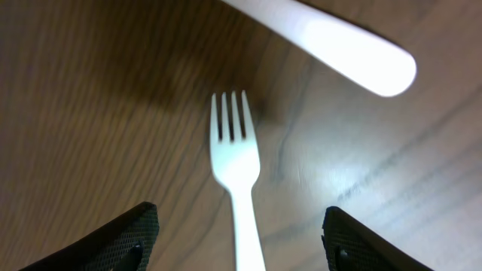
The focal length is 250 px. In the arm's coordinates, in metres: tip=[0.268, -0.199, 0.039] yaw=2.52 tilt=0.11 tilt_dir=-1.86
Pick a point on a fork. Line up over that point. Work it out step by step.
Fork: pixel (235, 155)
Where the gripper would land: (241, 172)
Gap right in the image ≈ -0.003 m
Gap up in the image ≈ 0.010 m
Image right, in the arm's axes = (cos(yaw), sin(yaw)) = (cos(2.52), sin(2.52)) = (-0.813, 0.582)
Image up, in the arm's axes = (-sin(yaw), cos(yaw)) = (-0.582, -0.813)
Move = gap right × image right + gap up × image up = -0.003 × (-0.813, 0.582) + 0.010 × (-0.582, -0.813) = (-0.003, -0.010) m
New position = tip + move = (0.268, -0.199) + (-0.003, -0.010) = (0.265, -0.209) m
Distance to move = √((-0.003)² + (-0.010)²) = 0.010 m
Lined up before moving (within 0.02 m)? 0.010 < 0.02, so yes
